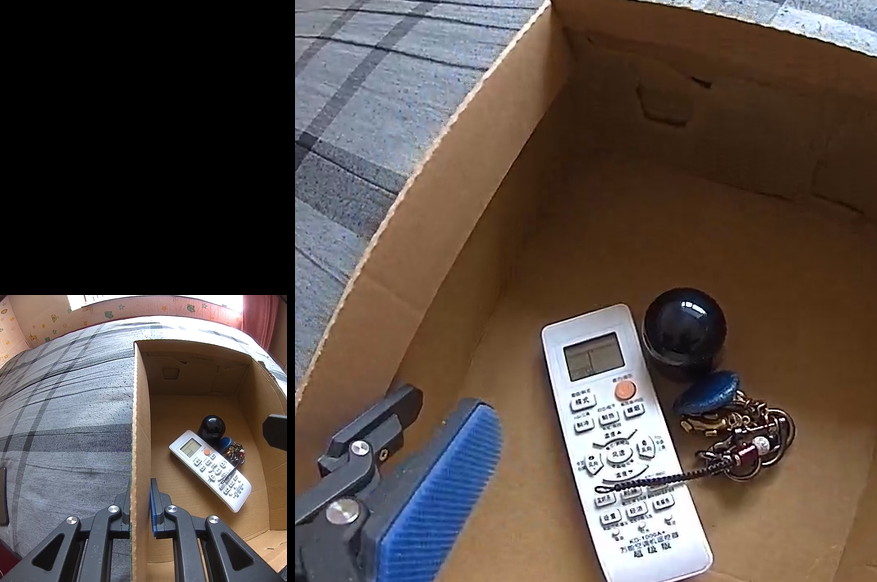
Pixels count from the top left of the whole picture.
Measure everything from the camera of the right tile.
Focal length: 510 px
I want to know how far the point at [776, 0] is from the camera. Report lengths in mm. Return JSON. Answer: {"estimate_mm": 333}
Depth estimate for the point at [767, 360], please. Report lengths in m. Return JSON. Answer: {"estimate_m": 0.239}
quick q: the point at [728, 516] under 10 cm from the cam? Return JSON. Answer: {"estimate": false}
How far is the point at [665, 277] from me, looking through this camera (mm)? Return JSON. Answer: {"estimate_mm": 269}
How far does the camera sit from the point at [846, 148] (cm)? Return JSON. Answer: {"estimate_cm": 21.2}
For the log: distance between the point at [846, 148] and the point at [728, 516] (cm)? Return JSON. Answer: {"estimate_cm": 18.7}
